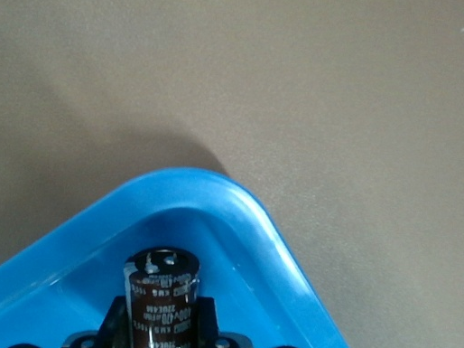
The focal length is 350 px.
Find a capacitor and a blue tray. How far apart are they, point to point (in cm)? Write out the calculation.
Capacitor: at (161, 313), depth ≈ 13.1 cm
Blue tray: at (255, 221), depth ≈ 12.3 cm
Gap across the image ≈ 4.9 cm
Depth gap = 13.1 − 12.3 = 0.8 cm
Total distance = √(gap across the image² + depth gap²) = √(4.9² + 0.8²) = 5.0 cm
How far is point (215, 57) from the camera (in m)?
0.134
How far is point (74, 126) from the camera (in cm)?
13.9
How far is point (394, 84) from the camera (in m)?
0.142
